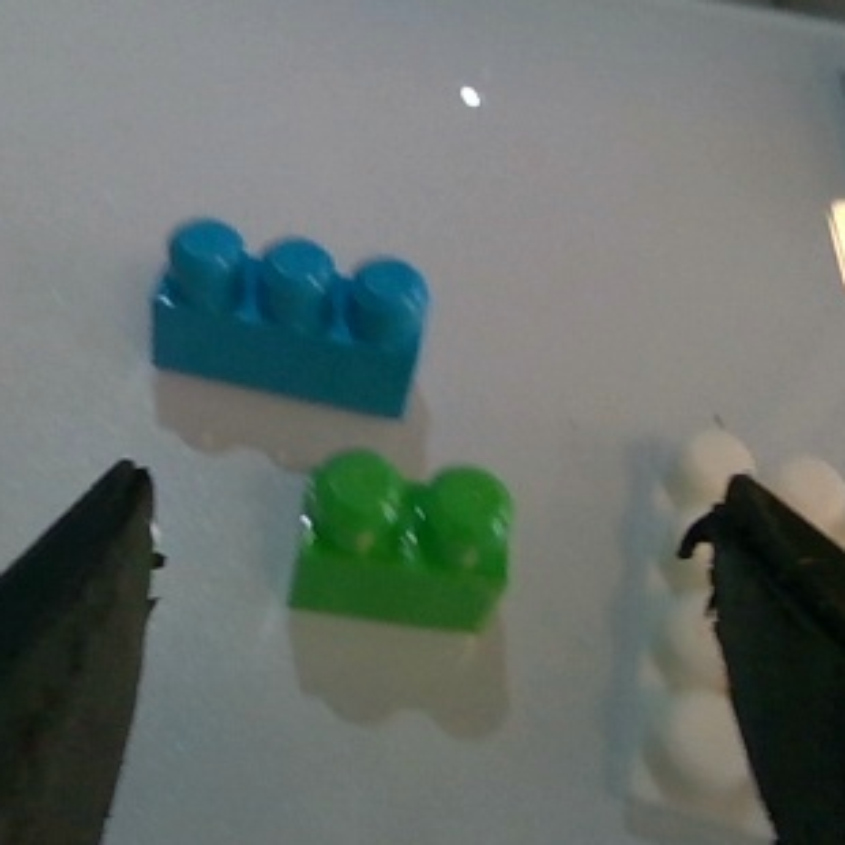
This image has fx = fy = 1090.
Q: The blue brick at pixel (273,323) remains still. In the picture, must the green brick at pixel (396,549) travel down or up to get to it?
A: up
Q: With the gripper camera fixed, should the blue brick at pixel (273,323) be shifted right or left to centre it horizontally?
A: right
